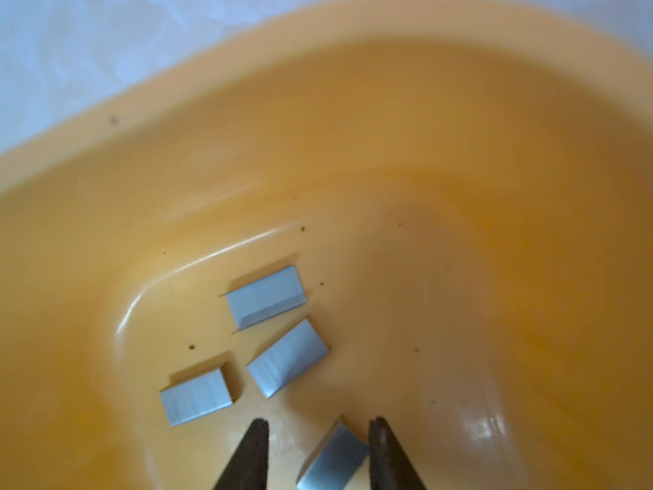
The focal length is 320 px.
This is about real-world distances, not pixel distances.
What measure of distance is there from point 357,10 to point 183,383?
0.131 meters

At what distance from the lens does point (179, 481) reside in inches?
4.48

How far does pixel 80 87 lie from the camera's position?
121 millimetres

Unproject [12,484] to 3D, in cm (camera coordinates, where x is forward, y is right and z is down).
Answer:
(8.3, -8.7, 6.2)

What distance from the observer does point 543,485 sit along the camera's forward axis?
0.093m

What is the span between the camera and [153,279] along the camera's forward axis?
11.2 cm

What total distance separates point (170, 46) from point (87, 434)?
0.130 m

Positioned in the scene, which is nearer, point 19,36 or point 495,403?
point 495,403

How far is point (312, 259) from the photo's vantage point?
104 mm

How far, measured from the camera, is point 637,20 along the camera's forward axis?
0.092 meters

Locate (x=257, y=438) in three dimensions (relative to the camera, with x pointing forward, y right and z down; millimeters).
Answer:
(81, -18, 48)

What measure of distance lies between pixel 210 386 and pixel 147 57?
0.114 metres

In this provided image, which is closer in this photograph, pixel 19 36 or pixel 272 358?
pixel 272 358

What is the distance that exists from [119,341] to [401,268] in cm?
10.5

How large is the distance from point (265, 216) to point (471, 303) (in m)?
0.069

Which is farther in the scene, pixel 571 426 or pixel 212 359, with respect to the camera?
pixel 212 359

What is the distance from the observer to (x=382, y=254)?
10.0 centimetres

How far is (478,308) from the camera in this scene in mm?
95

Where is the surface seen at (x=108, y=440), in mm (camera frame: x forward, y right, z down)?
(108, -78, 65)

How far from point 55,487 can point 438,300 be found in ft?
0.424

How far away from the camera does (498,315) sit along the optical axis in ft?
0.304
